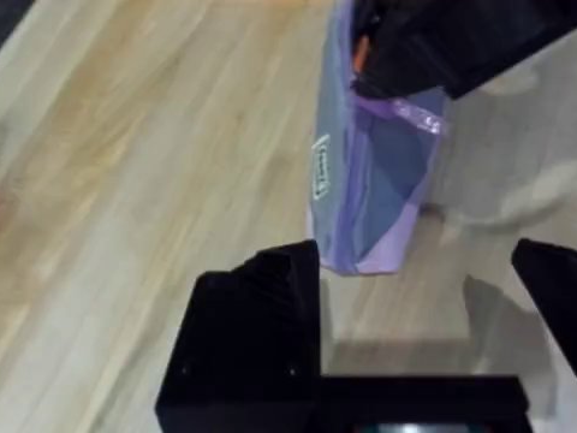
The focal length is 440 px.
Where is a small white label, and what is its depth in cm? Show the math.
Position in the image: (322, 182)
Edge pixels: (321, 137), (321, 197)
Apparent size = 197 − 137 = 60 px
Physical size ≈ 4.1 cm
Depth = focal length × physical size / apparent size = 440 × 4.1 / 60 = 30.1 cm
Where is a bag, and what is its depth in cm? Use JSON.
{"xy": [378, 136], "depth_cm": 25.3}
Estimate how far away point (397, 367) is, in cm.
29.8
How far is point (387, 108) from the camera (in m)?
0.244
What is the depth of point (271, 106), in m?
0.373
